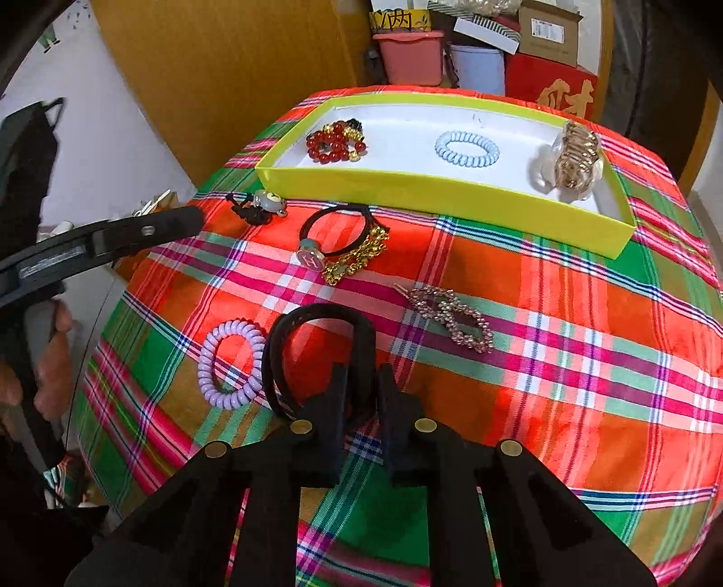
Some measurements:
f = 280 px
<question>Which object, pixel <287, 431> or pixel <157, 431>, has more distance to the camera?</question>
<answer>pixel <157, 431></answer>
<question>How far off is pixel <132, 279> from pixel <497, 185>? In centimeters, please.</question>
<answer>34.9</answer>
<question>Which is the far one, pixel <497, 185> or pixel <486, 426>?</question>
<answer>pixel <497, 185></answer>
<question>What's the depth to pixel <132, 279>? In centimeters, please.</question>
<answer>21.9</answer>
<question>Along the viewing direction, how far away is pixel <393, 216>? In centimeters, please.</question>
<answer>17.7</answer>
